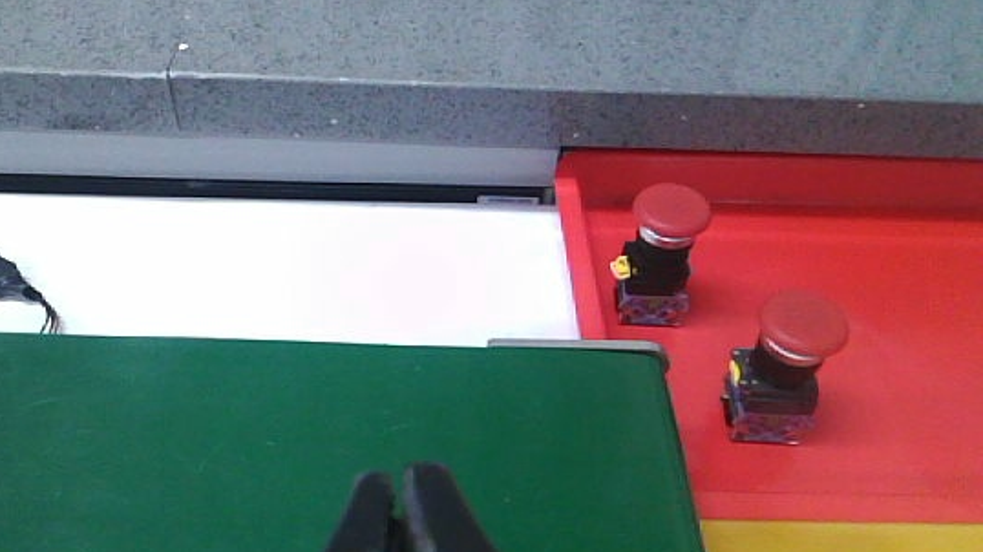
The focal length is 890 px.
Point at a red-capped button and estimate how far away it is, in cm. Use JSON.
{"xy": [803, 324], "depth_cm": 39.5}
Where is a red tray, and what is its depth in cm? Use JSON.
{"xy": [879, 233], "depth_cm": 54.3}
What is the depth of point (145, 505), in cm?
34.3
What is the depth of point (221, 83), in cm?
49.4
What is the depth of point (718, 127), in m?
0.499
